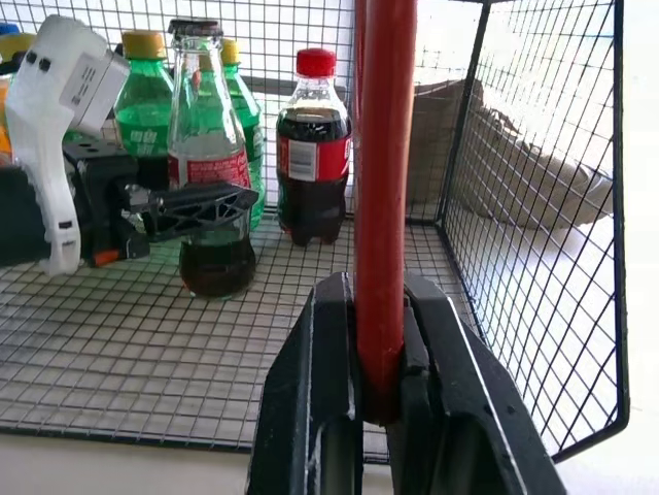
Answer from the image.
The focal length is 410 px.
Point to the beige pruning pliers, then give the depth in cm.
I can't find the beige pruning pliers in this picture.
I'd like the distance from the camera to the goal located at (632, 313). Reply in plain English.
I can't see the goal here.
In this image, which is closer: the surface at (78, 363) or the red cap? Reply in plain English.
Comparing how far the surface at (78, 363) and the red cap are from the camera, the nearer is the surface at (78, 363).
